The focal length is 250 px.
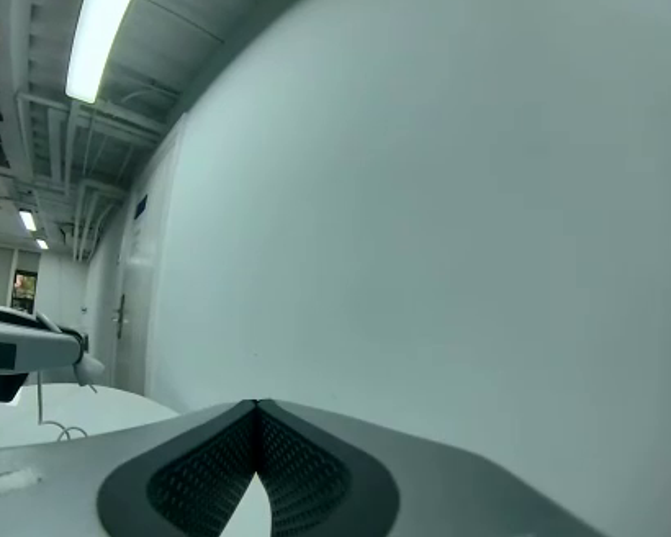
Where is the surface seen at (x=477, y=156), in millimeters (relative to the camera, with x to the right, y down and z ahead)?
(193, -145, 315)

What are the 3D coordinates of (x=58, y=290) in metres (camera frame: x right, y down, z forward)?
(-4.340, 0.307, 2.345)

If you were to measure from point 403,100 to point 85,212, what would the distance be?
3524mm

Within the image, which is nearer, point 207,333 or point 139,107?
point 207,333

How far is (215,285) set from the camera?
0.600 metres

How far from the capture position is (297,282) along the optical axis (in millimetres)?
449

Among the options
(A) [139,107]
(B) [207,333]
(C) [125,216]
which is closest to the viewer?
(B) [207,333]

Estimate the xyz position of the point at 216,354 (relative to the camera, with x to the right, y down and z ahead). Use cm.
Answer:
(-29.0, 22.0, 54.9)

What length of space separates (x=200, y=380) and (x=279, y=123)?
71.6 cm

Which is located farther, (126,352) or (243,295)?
(126,352)

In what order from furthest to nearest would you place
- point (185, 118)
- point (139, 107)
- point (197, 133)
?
point (139, 107) > point (185, 118) > point (197, 133)

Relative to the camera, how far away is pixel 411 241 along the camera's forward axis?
1.152 ft

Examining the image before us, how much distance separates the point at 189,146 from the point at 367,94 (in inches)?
34.33

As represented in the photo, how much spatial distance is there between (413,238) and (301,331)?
235 millimetres

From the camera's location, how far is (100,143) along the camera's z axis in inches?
50.44

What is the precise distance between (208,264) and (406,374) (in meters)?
0.571

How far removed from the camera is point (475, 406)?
26.6cm

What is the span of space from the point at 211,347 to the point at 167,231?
0.617 meters

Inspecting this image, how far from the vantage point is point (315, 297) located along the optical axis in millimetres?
424

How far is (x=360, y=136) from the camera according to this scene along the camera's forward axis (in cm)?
42.2

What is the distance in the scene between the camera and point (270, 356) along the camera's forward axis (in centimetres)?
45.4

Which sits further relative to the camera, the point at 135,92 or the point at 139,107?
the point at 139,107

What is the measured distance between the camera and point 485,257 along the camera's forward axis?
29.6 centimetres
